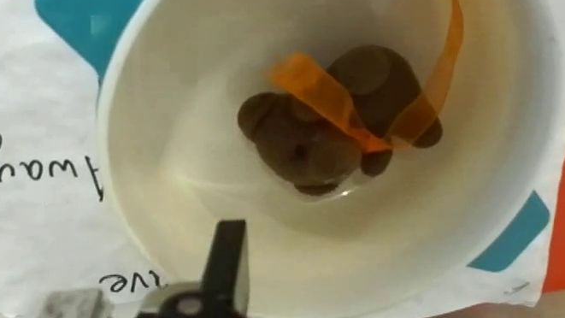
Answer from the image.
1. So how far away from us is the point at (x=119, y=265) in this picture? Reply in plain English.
The point at (x=119, y=265) appears at a camera distance of 24.3 centimeters.
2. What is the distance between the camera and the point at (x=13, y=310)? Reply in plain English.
Along the camera's viewing axis, the point at (x=13, y=310) is 24.3 centimeters out.
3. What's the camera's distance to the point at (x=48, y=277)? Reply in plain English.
Along the camera's viewing axis, the point at (x=48, y=277) is 24.0 centimeters out.
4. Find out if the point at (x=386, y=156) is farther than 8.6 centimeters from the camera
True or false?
true
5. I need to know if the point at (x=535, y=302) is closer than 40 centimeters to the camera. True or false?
true
